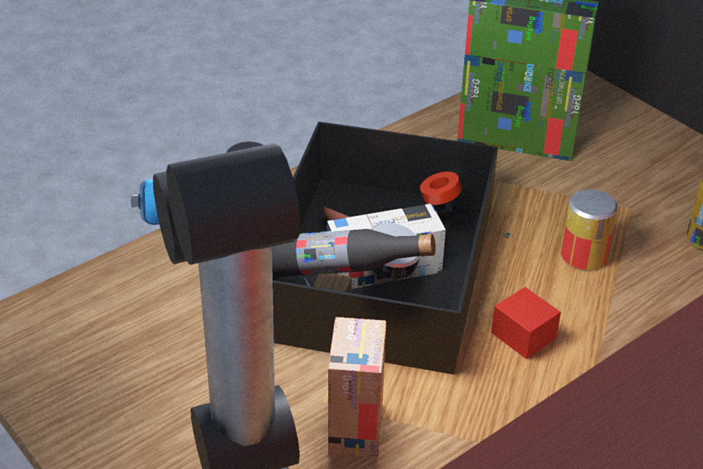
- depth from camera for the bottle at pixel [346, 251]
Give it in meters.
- roughly 1.59 metres
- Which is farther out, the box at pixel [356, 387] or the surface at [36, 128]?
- the surface at [36, 128]
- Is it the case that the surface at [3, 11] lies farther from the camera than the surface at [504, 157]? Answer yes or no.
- yes
